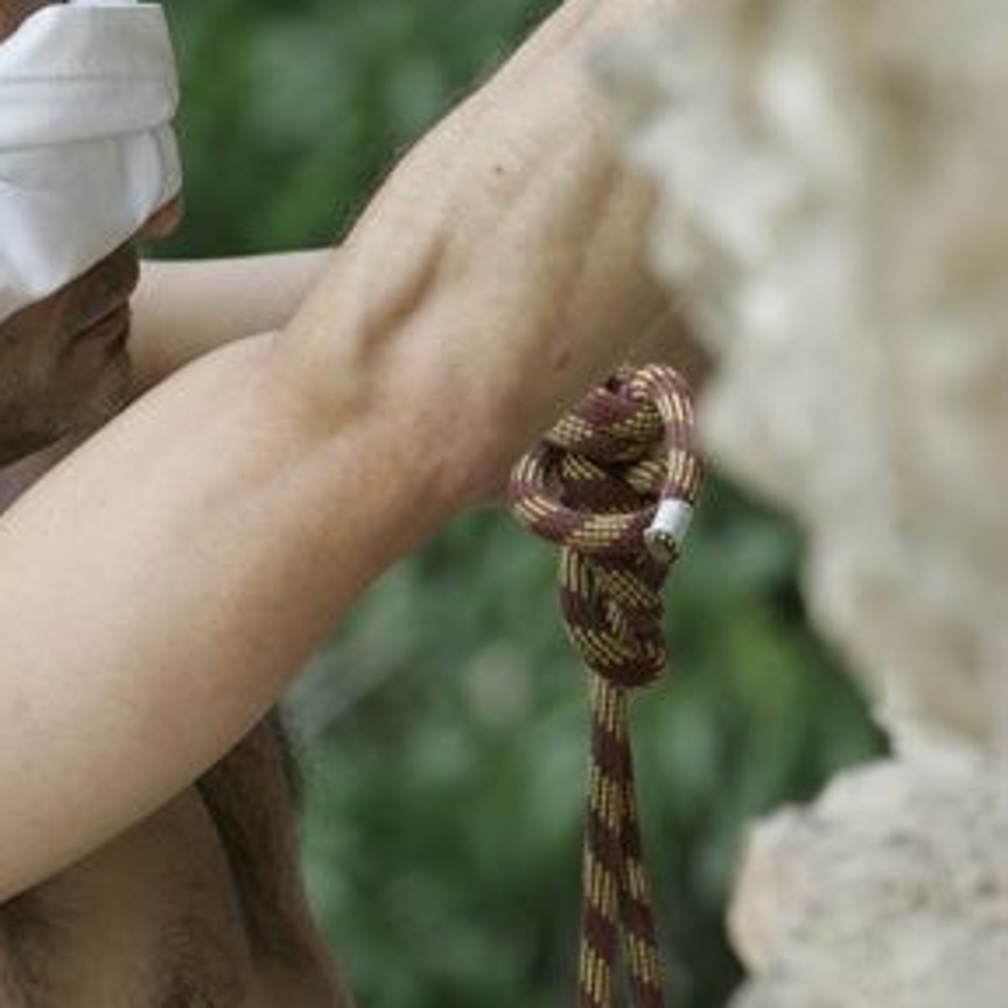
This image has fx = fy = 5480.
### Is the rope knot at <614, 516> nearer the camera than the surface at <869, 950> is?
no

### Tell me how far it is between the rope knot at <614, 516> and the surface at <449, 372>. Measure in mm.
208 mm

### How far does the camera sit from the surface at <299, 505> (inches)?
62.7 in

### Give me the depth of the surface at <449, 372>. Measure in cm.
158.0 cm

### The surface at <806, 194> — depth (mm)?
1183 mm

